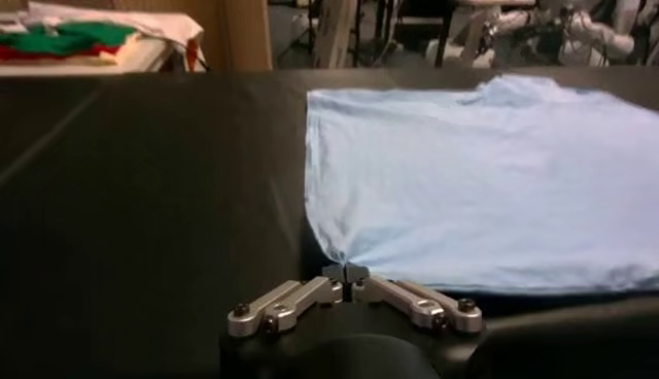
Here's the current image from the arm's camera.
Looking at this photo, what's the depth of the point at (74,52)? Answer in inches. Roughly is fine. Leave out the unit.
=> 26
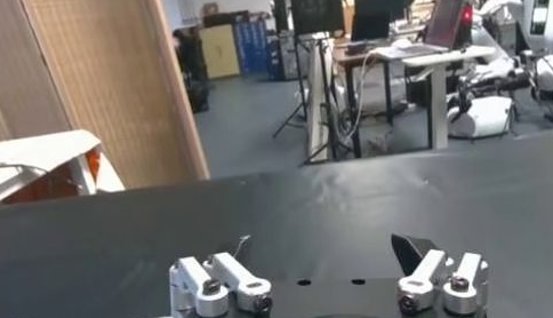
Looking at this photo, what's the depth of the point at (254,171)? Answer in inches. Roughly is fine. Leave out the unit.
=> 115
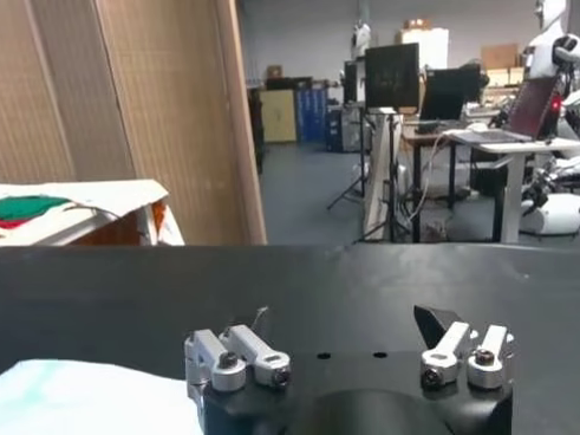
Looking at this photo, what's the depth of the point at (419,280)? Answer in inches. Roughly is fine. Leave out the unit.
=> 20
